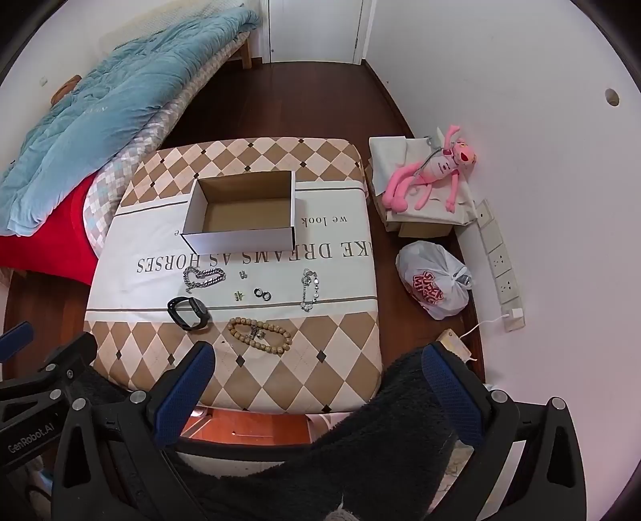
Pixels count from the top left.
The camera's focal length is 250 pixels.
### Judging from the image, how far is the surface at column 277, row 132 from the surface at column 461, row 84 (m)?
~0.974 metres.

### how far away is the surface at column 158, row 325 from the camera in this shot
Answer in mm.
~346 millimetres.

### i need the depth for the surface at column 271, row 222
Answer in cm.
~42.9 centimetres.

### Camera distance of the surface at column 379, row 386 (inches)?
~13.3 inches.

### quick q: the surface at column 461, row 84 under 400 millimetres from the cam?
No.

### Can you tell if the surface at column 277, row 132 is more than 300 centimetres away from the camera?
No.

